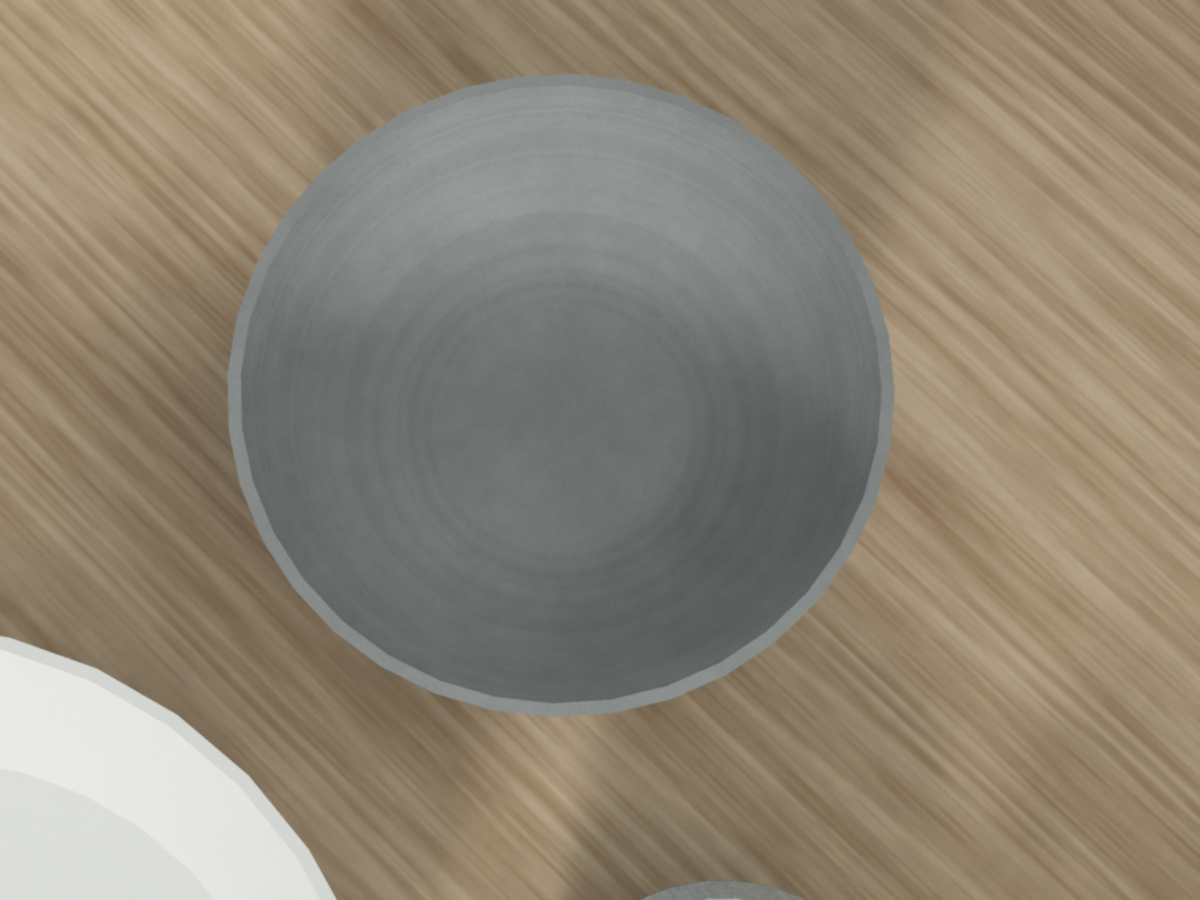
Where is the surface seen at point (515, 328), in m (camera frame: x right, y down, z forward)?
(-0.021, -0.031, 0.501)

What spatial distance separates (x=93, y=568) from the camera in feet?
1.602

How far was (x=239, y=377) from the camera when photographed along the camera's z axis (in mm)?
453

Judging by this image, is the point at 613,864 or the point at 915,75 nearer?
the point at 613,864

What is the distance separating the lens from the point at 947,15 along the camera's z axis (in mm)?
528

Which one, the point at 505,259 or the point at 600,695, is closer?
the point at 600,695

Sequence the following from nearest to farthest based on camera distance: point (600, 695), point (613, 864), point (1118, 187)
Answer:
point (600, 695) → point (613, 864) → point (1118, 187)

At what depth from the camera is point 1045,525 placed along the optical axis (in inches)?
19.47

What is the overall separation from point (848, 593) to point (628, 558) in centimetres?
5.5

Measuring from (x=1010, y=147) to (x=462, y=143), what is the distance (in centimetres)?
14.6

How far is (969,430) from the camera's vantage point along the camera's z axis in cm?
50.0

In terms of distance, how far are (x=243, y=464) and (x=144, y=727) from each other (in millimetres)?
63

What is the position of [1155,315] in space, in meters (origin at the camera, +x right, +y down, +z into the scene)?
(0.143, -0.035, 0.508)

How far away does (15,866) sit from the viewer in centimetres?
46.7

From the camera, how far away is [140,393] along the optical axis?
0.499 m

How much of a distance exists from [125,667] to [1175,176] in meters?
0.296

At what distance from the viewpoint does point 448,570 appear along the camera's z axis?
1.577 ft
